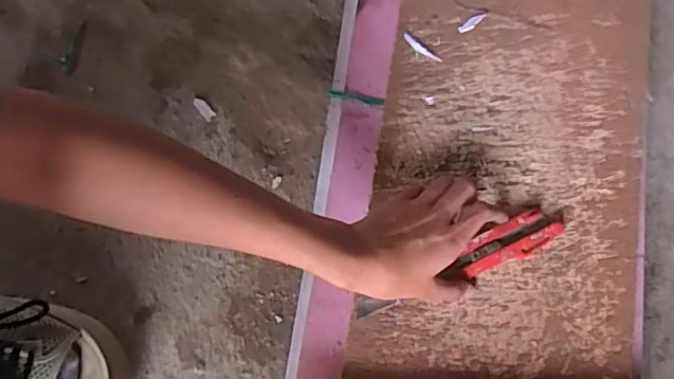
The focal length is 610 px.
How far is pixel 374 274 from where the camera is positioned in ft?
1.386

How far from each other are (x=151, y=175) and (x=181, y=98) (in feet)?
0.937

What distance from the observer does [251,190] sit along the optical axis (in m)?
0.378

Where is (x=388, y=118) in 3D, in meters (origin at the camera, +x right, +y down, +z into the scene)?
(0.045, -0.061, 0.535)

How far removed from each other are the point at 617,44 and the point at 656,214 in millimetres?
162

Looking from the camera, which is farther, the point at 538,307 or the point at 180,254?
the point at 180,254

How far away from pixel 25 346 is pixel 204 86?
0.285 m

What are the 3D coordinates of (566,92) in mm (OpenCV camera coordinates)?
(202, -84, 540)

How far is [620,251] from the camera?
1.629 feet

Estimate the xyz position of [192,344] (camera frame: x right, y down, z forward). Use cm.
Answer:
(-13.0, 14.0, 54.0)

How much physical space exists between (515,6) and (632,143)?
159mm

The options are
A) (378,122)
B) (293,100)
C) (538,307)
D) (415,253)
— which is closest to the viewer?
(415,253)

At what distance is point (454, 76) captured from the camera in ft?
1.784

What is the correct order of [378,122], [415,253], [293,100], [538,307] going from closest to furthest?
[415,253] < [538,307] < [378,122] < [293,100]

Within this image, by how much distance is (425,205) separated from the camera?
18.19 inches

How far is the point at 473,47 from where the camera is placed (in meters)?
0.553

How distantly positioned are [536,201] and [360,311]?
17.5cm

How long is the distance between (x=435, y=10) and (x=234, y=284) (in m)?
0.309

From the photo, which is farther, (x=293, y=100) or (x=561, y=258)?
(x=293, y=100)

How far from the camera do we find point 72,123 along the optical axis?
12.32 inches

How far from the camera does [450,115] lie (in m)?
0.536

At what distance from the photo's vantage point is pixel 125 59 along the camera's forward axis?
24.16 inches

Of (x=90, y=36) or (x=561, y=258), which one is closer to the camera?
(x=561, y=258)
